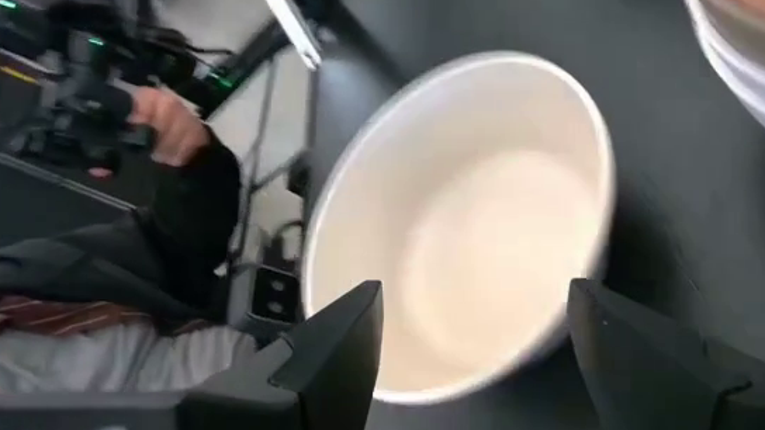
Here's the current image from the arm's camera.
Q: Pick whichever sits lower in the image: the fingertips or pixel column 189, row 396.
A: Pixel column 189, row 396
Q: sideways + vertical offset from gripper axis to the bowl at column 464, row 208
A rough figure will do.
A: Right by 1 cm and down by 4 cm
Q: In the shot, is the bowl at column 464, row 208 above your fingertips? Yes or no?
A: Yes
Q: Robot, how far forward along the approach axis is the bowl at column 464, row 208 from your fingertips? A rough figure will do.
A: 18 cm
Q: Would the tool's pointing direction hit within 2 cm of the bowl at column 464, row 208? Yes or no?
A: No
